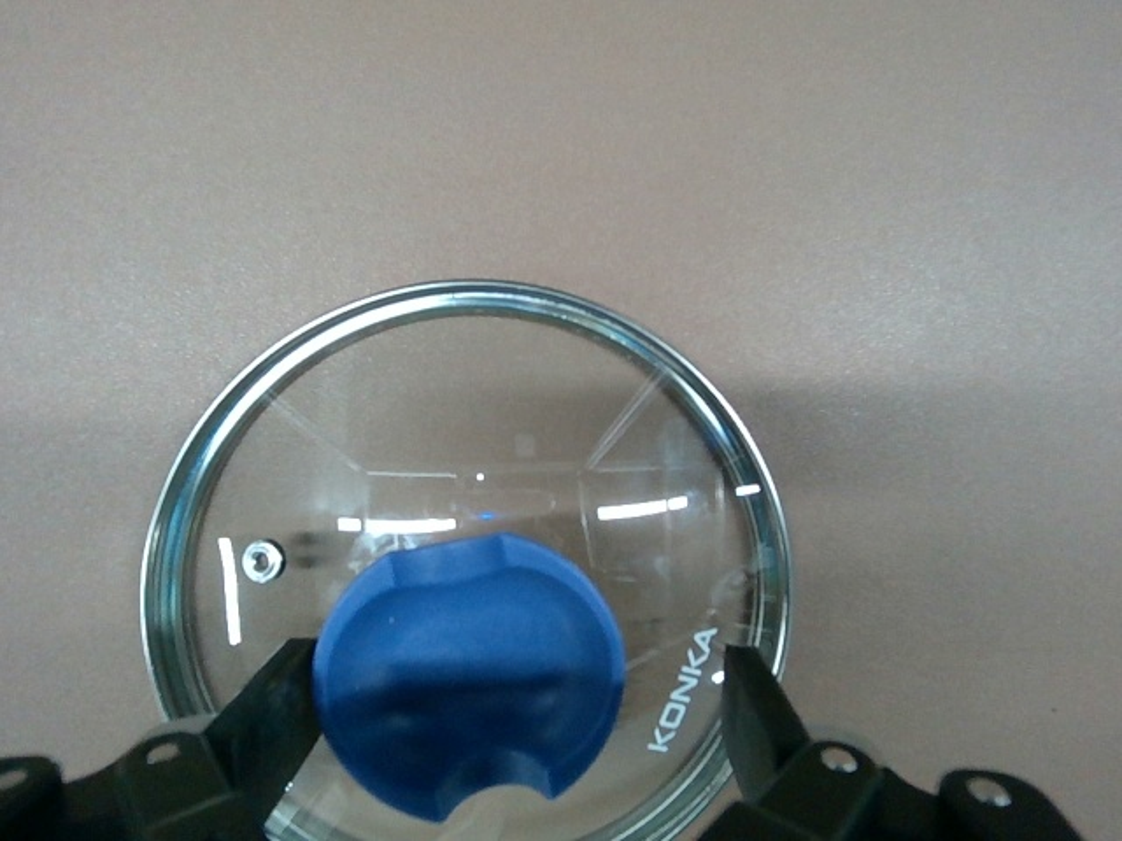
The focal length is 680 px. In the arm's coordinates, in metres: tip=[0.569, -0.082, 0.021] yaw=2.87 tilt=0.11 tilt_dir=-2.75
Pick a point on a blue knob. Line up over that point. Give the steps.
Blue knob: at (468, 673)
Spot straight below the gripper: (523, 684)
Offset right in the image ≈ -0.011 m
Offset up in the image ≈ 0.014 m
Image right, in the arm's axes = (cos(yaw), sin(yaw)) = (cos(2.87), sin(2.87)) = (-0.963, 0.268)
Image up, in the arm's axes = (-sin(yaw), cos(yaw)) = (-0.268, -0.963)
Move = offset right * image right + offset up * image up = -0.011 * (-0.963, 0.268) + 0.014 * (-0.268, -0.963) = (0.007, -0.016) m
Goal = tip + move = (0.569, -0.082) + (0.007, -0.016) = (0.576, -0.098) m
Distance to move = sqrt(0.007^2 + (-0.016)^2) = 0.017 m
Lined up to begin with (within 0.02 m)? 0.017 < 0.02, so yes
